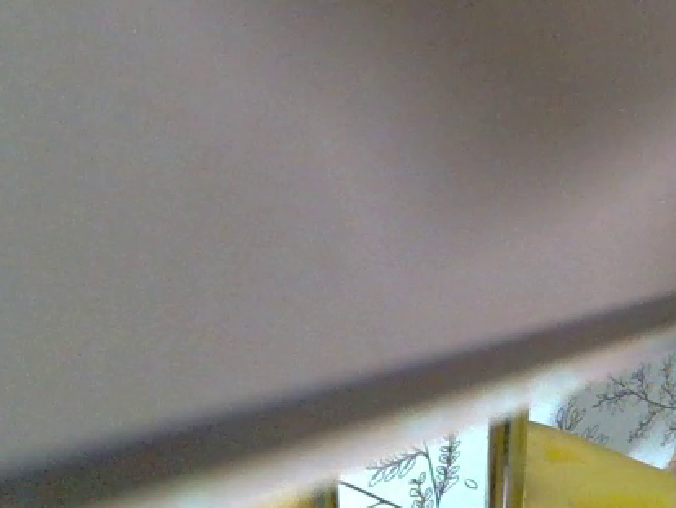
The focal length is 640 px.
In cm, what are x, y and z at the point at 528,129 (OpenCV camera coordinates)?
(4.3, -2.8, 13.9)

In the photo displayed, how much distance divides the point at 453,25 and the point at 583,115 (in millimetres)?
45

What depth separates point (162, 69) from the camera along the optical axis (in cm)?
9.8

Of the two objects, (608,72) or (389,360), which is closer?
(389,360)

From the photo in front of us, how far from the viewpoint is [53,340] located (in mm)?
97

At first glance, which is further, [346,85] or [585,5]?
[585,5]

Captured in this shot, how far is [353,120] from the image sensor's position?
0.378ft

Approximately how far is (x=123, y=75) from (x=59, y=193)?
19mm

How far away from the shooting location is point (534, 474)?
7.2cm

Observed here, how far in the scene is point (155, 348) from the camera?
0.343 feet

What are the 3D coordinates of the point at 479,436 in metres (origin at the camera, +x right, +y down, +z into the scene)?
(0.036, 0.046, 0.161)

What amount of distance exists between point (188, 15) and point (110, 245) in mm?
37

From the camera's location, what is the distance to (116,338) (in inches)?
3.98

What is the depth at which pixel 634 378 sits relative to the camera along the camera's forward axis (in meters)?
0.20

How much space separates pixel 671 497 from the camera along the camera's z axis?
0.215 ft

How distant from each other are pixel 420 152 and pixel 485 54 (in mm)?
27

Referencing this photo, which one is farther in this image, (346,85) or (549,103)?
(549,103)
